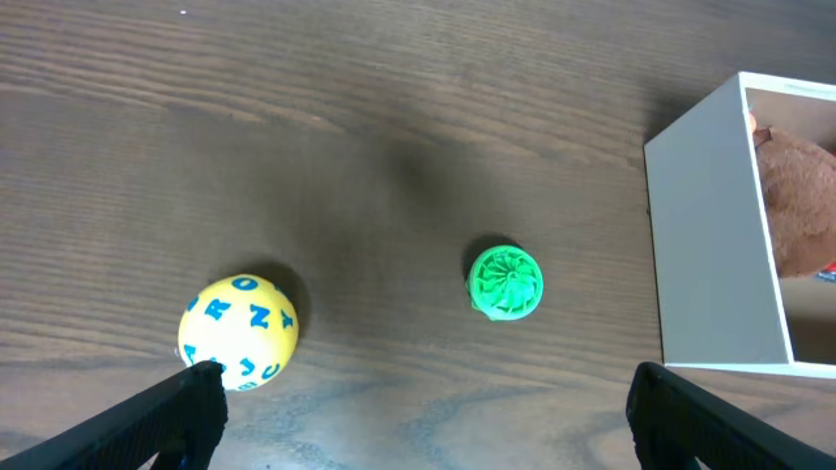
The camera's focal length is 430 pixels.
If the yellow lettered ball tows the green round toy behind it, which way is the pair heading in the image, right or left? Answer in JSON. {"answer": "left"}
If a zoomed-in crop is centered on the yellow lettered ball and I want it on the green round toy instead, which way do I slide the crop, left or right? Answer in JSON. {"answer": "right"}
